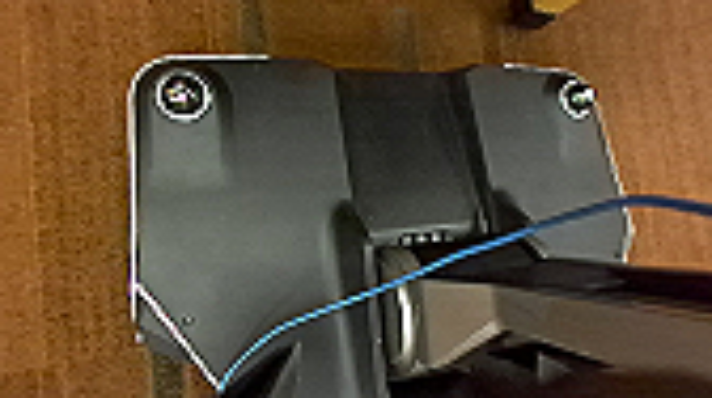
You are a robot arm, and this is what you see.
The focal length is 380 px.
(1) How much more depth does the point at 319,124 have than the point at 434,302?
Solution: 0.132 metres
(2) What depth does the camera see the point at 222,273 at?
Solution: 0.387 metres
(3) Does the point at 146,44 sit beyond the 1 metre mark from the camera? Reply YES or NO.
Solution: NO
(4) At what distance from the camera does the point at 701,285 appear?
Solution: 0.220 metres
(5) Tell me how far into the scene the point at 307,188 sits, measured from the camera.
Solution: 0.424 metres
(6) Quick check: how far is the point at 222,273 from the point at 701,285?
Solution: 0.372 metres
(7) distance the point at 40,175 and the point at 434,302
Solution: 0.634 metres
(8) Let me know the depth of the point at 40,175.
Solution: 0.597 metres
